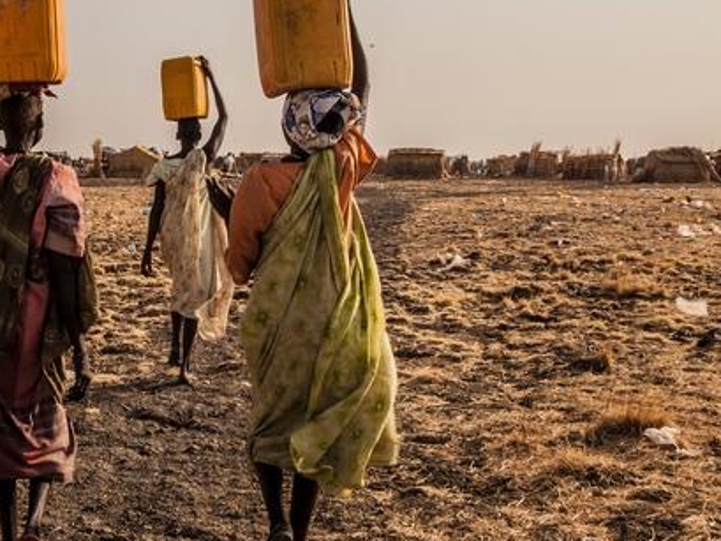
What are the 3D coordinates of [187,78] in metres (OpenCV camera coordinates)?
(-1.25, -1.40, 5.99)

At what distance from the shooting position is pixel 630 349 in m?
7.89

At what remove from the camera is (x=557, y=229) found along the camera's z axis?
1649cm

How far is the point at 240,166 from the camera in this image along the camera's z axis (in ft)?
176

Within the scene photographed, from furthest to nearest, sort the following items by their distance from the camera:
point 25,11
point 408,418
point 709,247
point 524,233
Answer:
point 524,233 > point 709,247 > point 408,418 > point 25,11

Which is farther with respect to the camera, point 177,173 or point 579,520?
point 177,173

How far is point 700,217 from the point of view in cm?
1864

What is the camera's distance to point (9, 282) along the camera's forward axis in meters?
2.93

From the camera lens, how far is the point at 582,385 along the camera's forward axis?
675 centimetres

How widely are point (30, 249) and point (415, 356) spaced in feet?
16.6

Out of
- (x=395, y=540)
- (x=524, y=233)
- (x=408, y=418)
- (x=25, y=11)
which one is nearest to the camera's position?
(x=25, y=11)

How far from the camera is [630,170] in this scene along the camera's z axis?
42149 millimetres

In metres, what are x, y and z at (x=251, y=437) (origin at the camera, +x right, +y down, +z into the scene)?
(-0.44, 0.64, 3.32)

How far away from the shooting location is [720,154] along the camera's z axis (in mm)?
39328

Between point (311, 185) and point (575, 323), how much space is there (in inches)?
241

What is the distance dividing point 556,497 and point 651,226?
1304 cm

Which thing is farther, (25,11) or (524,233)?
(524,233)

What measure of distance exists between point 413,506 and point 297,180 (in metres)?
1.89

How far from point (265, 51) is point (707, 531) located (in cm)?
282

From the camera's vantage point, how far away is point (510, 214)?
20.3 meters

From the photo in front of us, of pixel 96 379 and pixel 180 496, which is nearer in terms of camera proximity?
pixel 180 496

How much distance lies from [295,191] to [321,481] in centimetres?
110

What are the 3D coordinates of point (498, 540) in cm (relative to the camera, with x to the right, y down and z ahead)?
(56, 117, 405)
